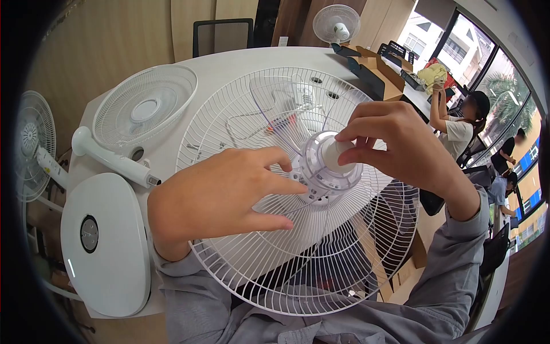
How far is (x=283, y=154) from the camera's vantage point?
0.192 m

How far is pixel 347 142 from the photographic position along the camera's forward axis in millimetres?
208

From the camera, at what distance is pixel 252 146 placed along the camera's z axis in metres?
0.297

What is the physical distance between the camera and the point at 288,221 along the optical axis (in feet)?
0.604

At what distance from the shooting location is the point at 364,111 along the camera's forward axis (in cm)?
17.0

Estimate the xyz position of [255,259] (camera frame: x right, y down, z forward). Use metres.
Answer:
(-0.047, 0.168, 0.260)

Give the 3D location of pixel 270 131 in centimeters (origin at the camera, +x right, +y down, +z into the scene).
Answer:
(-2.4, -5.2, 32.4)

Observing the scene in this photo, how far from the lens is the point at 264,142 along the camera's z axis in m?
0.300

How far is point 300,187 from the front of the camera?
0.664ft

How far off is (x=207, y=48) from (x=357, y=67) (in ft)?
4.388

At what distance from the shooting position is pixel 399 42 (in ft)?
22.470

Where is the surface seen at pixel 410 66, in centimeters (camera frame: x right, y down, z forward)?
(121.3, -89.5, 118.8)

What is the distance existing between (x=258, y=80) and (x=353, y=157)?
1.009 feet

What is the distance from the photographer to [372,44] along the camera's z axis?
82.11 inches
